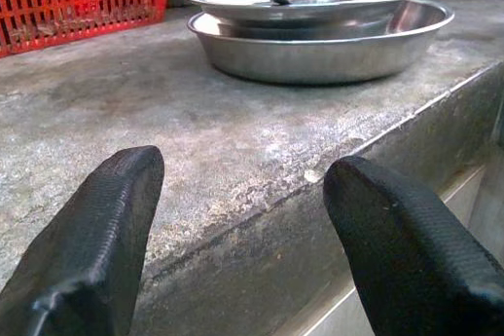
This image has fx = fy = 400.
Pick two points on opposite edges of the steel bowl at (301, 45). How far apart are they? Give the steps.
True size ≈ 14.4 cm
Edges: (206, 51), (433, 37)
Size in pixels = √((433 − 206)² + (51 − 37)²) = 227 px
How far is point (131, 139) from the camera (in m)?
0.201
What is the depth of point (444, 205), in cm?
7.2
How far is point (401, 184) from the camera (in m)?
0.078
